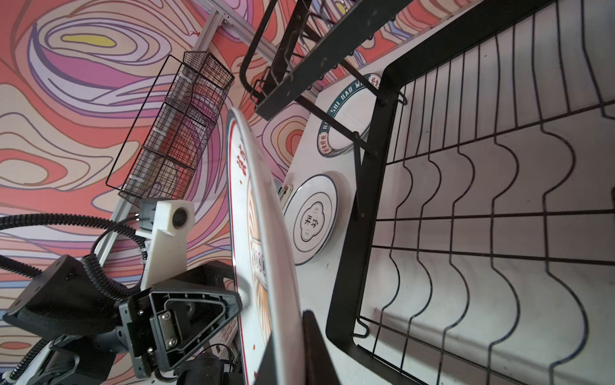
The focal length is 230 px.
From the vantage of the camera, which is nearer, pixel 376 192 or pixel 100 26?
pixel 376 192

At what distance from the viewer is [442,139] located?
30.9 cm

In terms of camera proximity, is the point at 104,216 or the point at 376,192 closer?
the point at 376,192

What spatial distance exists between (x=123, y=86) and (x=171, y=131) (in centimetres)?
14.8

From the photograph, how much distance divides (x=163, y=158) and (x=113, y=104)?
168 millimetres

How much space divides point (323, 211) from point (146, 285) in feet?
1.155

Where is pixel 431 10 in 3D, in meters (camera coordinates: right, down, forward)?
(0.241, -0.336, 0.469)

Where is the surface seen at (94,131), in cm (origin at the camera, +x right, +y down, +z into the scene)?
(-53.0, -14.1, 52.1)

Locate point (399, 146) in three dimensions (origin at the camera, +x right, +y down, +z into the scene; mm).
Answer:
(140, -66, 362)

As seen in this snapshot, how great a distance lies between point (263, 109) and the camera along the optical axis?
22.2 cm

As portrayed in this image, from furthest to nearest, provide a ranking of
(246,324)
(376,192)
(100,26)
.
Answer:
(100,26)
(376,192)
(246,324)

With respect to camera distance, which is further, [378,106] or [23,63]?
[23,63]

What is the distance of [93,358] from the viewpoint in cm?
22.7

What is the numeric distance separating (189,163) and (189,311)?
1.714ft

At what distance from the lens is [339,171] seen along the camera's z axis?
0.519 m

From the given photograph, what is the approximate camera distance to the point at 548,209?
20.7cm

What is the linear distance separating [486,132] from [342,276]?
229 millimetres

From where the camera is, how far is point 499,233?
0.225 m

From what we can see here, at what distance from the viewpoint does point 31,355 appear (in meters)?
0.235

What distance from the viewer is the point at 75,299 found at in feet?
0.639

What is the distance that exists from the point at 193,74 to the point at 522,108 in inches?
26.90

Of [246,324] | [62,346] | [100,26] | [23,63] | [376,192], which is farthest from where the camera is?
[100,26]

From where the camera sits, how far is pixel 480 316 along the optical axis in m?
0.216
